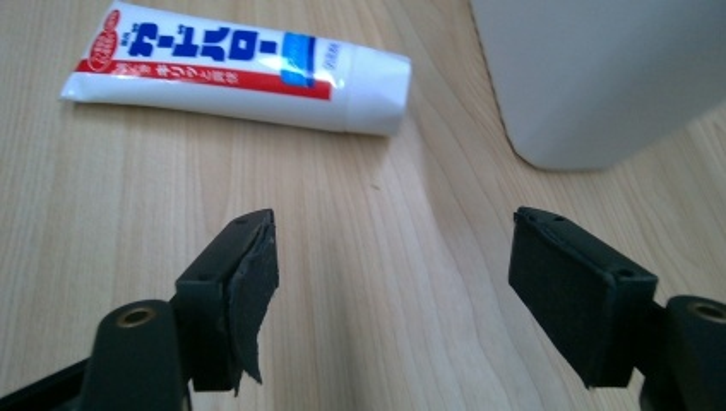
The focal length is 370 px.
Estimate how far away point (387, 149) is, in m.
0.19
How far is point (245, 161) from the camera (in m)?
0.17
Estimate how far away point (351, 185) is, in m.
0.18
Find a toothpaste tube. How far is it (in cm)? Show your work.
Position in the image: (170, 60)
Endpoints: (86, 50), (406, 87)
Size in pixels = √((406 - 86)² + (87 - 50)²) = 322 px
Actual size ≈ 14.7 cm
Distance from the camera = focal length × actual size / size in pixels = 370 × 14.7 / 322 = 16.9 cm
